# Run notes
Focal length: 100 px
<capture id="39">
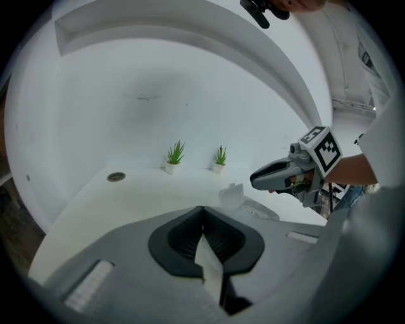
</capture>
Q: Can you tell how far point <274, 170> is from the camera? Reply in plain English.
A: Approximately 20.2 centimetres.
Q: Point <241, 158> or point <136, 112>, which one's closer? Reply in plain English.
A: Point <136, 112> is in front.
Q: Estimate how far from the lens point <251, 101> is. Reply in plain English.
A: Roughly 45.0 centimetres.
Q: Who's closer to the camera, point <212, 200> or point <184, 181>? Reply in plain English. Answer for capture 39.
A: I'd say point <212, 200>.
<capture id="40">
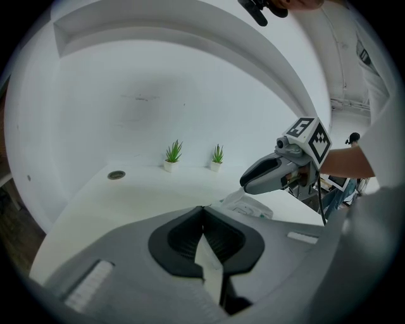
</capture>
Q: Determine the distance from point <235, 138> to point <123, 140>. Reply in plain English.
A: ~54.5 centimetres
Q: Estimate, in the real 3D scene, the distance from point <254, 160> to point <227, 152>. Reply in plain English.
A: Approximately 25.7 centimetres.
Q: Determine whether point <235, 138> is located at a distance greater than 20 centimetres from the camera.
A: yes
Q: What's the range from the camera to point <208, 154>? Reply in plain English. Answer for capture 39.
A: I'd estimate 46.7 centimetres.
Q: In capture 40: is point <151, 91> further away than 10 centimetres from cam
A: yes
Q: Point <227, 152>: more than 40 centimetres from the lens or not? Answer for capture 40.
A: yes
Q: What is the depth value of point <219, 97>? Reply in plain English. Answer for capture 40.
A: I'd estimate 40.5 centimetres.
